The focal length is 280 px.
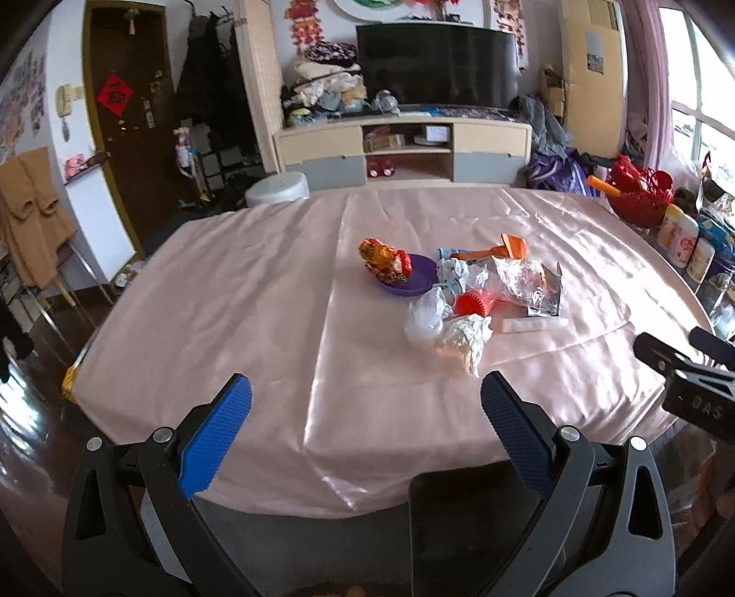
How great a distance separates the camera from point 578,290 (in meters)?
0.292

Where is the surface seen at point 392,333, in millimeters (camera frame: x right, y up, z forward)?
(24, -37, 277)

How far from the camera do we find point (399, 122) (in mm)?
1344

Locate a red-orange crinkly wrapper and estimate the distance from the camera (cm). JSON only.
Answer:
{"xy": [384, 260], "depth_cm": 31.0}

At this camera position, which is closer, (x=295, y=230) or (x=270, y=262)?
(x=270, y=262)

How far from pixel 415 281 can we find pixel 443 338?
0.336 ft

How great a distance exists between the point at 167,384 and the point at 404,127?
5.465 ft

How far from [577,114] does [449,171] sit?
41.95 inches

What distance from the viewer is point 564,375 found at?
0.211 metres

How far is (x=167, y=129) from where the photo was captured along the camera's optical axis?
5.108ft

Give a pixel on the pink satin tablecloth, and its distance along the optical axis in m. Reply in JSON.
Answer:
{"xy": [257, 303], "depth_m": 0.331}

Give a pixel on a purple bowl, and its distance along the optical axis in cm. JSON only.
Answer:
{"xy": [413, 279], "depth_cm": 33.2}

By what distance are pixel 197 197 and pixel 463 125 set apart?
1.970m

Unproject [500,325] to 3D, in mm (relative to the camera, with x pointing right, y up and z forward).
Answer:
(137, -30, 270)

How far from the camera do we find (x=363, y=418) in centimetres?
21.1

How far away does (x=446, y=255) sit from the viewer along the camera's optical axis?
34.7cm

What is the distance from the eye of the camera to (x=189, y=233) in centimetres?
54.6

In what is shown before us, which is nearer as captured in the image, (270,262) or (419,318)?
(419,318)

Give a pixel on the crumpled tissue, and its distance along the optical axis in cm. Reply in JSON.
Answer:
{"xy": [464, 338], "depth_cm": 23.2}

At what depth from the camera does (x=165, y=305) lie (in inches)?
13.84

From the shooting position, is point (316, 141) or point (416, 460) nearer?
point (416, 460)
